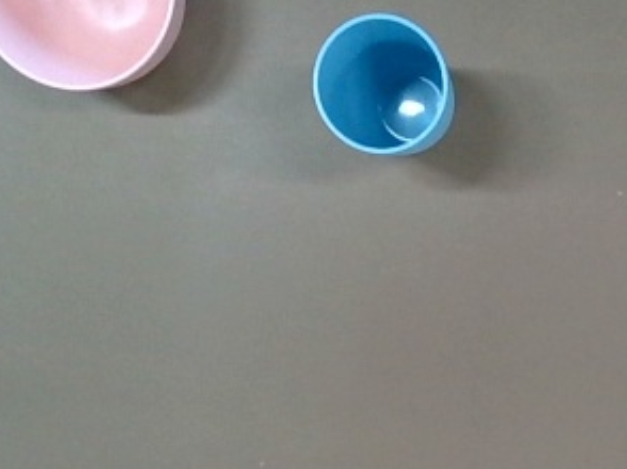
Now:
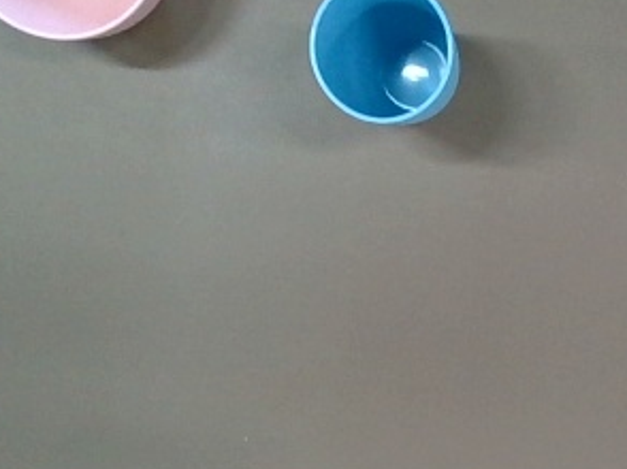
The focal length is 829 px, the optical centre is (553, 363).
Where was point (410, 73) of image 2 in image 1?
[407, 108]
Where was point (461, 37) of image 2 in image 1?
[455, 71]
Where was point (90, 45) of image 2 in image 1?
[104, 95]
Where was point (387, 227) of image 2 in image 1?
[390, 253]
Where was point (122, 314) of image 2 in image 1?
[140, 348]
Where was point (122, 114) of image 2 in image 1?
[136, 157]
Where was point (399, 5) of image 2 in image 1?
[396, 43]
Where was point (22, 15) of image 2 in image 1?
[41, 70]
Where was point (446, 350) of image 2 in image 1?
[452, 369]
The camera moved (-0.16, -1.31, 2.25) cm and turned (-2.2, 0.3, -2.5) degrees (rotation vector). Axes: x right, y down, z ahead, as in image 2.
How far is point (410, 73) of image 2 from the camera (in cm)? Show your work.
Same point in image 1: (407, 108)
Lens distortion: small
Corrected for the turn = (407, 108) rotated by (2.2, -0.3, 2.5) degrees = (413, 66)
Parallax in y = 66 - 73 = -7 px, too small to triangulate
Estimated depth ≈ 55.0 cm
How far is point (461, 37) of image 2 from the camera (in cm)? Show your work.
Same point in image 1: (455, 71)
Lens distortion: small
Corrected for the turn = (455, 71) rotated by (2.2, -0.3, 2.5) degrees = (463, 30)
Parallax in y = 30 - 37 = -7 px, too small to triangulate
Estimated depth ≈ 54.7 cm
